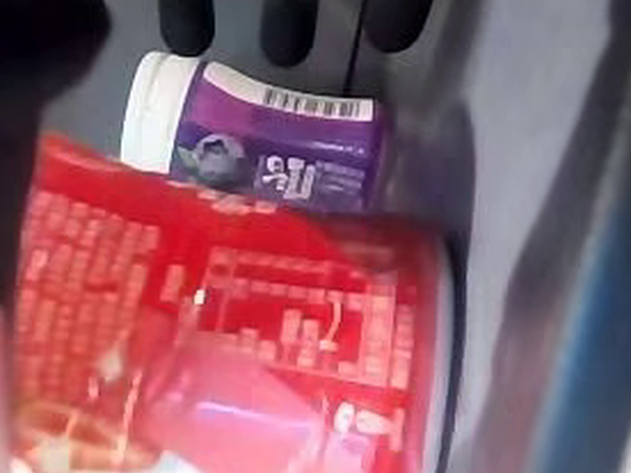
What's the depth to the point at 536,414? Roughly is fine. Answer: 3 inches
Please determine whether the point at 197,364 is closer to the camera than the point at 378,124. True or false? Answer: true
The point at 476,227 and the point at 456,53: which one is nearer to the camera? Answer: the point at 476,227
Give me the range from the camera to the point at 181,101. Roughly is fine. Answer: 9 inches
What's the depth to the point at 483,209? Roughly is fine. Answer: 4 inches
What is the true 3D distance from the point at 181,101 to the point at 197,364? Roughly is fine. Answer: 5 inches
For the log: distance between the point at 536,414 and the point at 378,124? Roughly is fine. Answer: 7 inches
